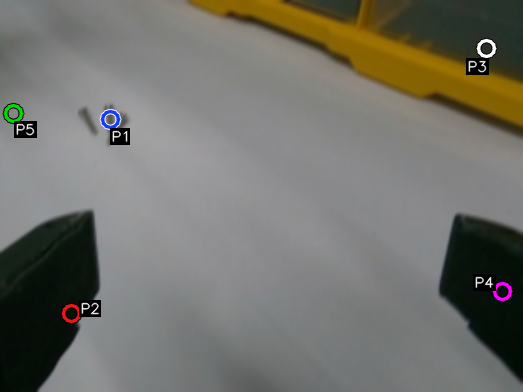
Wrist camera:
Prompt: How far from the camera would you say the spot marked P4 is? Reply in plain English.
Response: It's about 0.078 m away.

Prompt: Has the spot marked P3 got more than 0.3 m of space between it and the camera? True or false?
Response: false

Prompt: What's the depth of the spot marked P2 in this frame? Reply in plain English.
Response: It's about 0.072 m away.

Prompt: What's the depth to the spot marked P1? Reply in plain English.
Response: That's 0.236 m.

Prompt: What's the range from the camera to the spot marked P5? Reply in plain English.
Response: It's about 0.246 m away.

